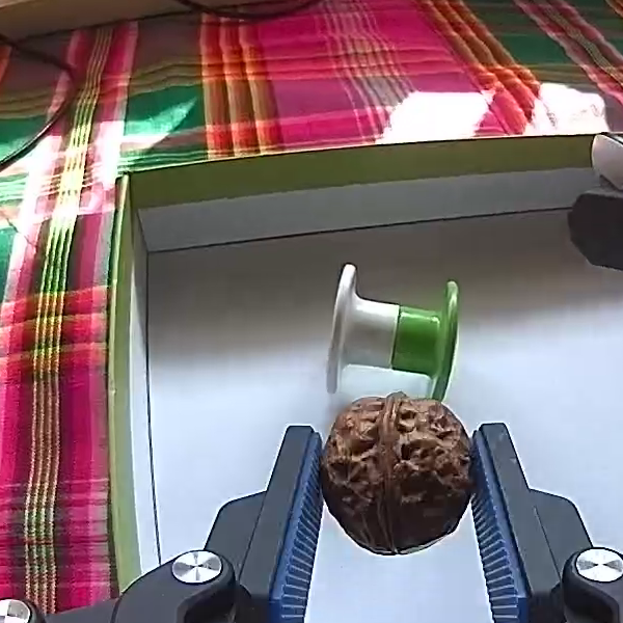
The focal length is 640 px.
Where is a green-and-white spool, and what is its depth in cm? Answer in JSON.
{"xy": [396, 336], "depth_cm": 15.7}
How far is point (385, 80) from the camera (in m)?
0.290
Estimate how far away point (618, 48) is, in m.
0.347
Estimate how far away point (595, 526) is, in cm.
15.6
